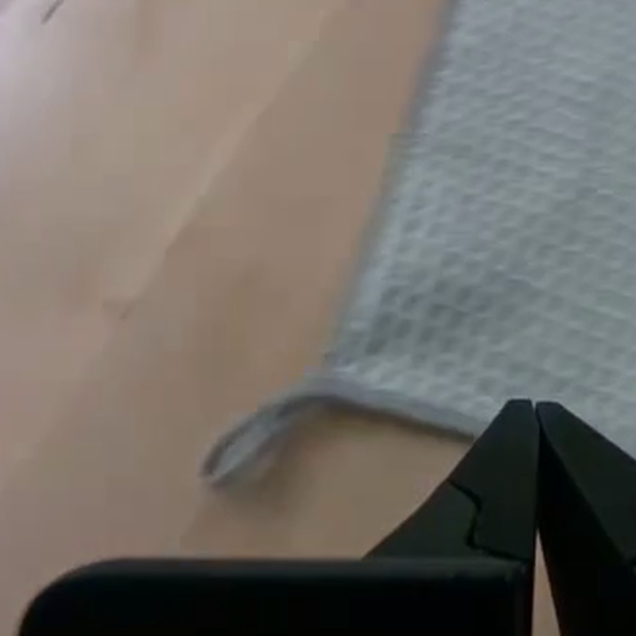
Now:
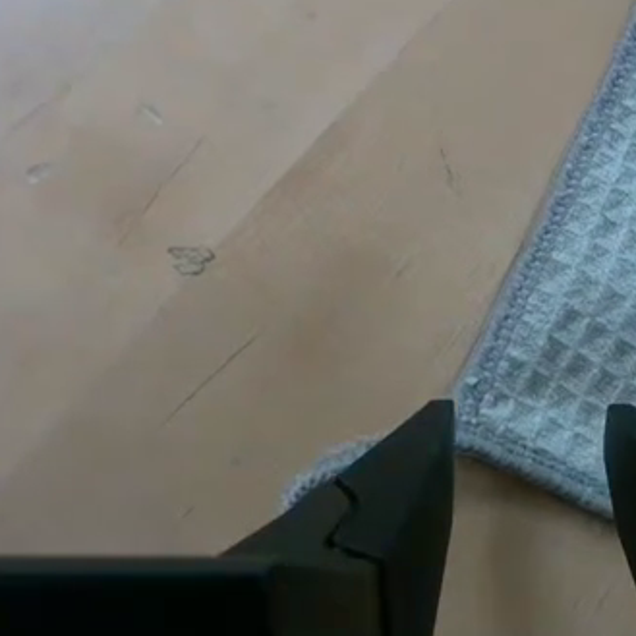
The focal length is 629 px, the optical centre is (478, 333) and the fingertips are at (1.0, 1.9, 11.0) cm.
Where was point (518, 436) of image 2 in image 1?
[366, 383]
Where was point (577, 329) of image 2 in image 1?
[399, 301]
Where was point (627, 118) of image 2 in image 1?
[424, 142]
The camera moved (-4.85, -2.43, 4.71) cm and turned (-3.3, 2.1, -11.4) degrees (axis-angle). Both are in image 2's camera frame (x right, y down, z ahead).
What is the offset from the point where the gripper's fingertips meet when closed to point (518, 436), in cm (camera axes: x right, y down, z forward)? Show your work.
In image 1: (366, 383)
Lens distortion: small
Without the rotation = (366, 383) rotated by (3.3, -2.1, 11.4) degrees = (338, 322)
Parallax in x = 338 - 518 = -180 px
Pixels from centre = 338 - 478 = -140 px
Depth = (focal length * move right - pixels from centre * move ahead) / parallax = (629 * (-4.85) - (-140) * 4.71) / (-180) = (-3050.65 - (-659.4)) / (-180) = -2391.25 / (-180) = 13.3 cm
Right of the camera = (x - centre x) * depth / focal length = (518 - 478) * 13.3 / 629 = 0.8 cm
Down from the camera = (y - centre y) * depth / focal length = (436 - 333) * 13.3 / 629 = 2.2 cm
From the fingertips = (right, down, depth) - fingertips = (0.8, 2.2, 13.3) - (1.0, 1.9, 11.0) = (-0.2, 0.3, 2.3) cm
Between the fingers? no
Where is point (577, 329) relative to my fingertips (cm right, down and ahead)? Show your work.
In image 1: (399, 301)
Lens distortion: small
Without the rotation = (399, 301) rotated by (3.3, -2.1, 11.4) degrees = (387, 247)
Parallax in x = 387 - 577 = -190 px
Pixels from centre = 387 - 478 = -91 px
Depth = (focal length * move right - pixels from centre * move ahead) / parallax = (629 * (-4.85) - (-91) * 4.71) / (-190) = (-3050.65 - (-428.61)) / (-190) = -2622.04 / (-190) = 13.8 cm
Right of the camera = (x - centre x) * depth / focal length = (577 - 478) * 13.8 / 629 = 2.2 cm
Down from the camera = (y - centre y) * depth / focal length = (329 - 333) * 13.8 / 629 = -0.1 cm
From the fingertips = (right, down, depth) - fingertips = (2.2, -0.1, 13.8) - (1.0, 1.9, 11.0) = (1.2, -2.0, 2.8) cm
Between the fingers? no
